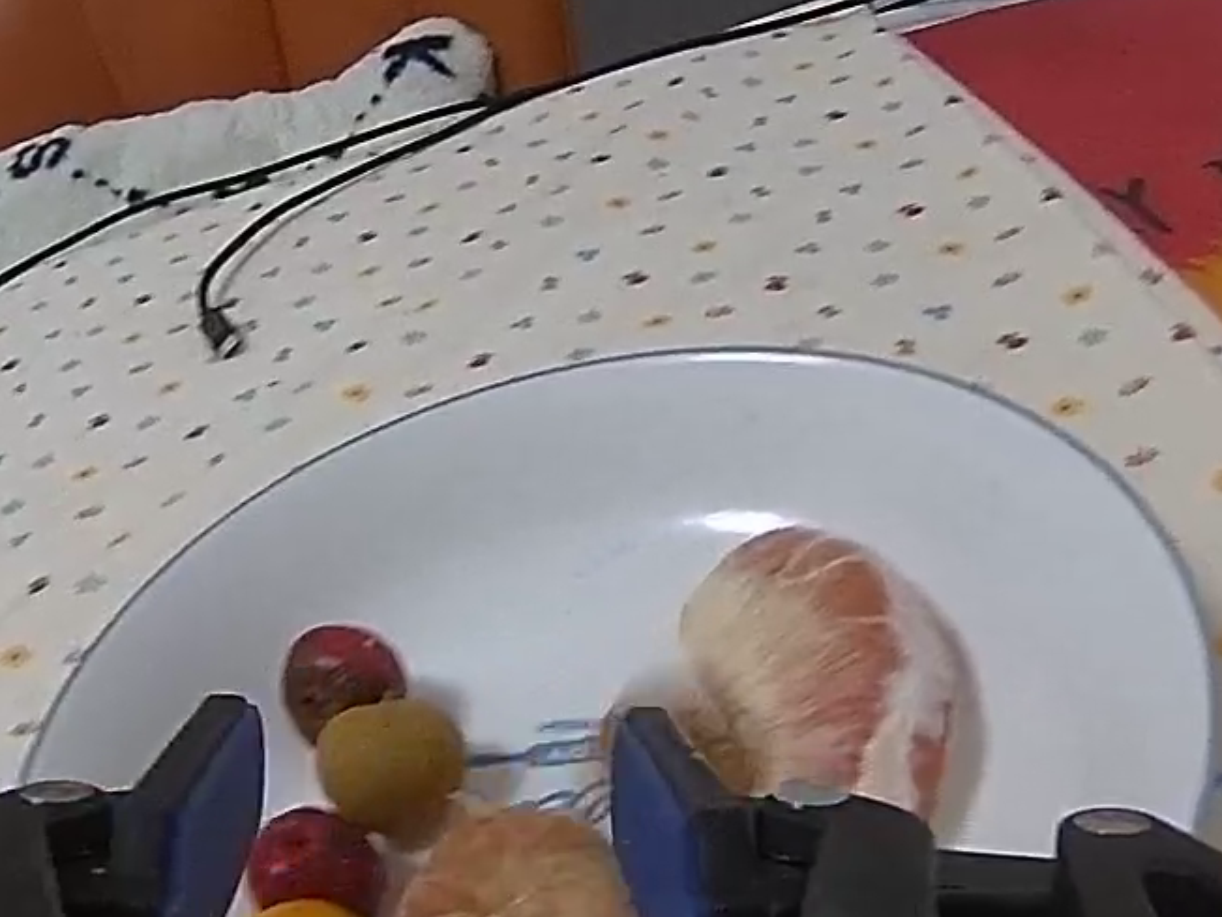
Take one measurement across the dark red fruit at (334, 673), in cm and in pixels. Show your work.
True span ≈ 2.3 cm
Edges: (285, 701), (388, 644)
Apparent span = √((388 - 285)² + (701 - 644)²) = 118 px
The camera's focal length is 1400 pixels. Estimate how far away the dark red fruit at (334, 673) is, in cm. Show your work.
Distance from the camera = focal length · true span / apparent span = 1400 · 2.3 / 118 = 27.3 cm
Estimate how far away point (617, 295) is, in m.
0.417
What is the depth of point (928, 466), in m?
0.263
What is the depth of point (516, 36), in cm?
82.8
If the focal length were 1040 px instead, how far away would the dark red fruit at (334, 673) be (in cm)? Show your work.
Distance from the camera = focal length · true span / apparent span = 1040 · 2.3 / 118 = 20.3 cm
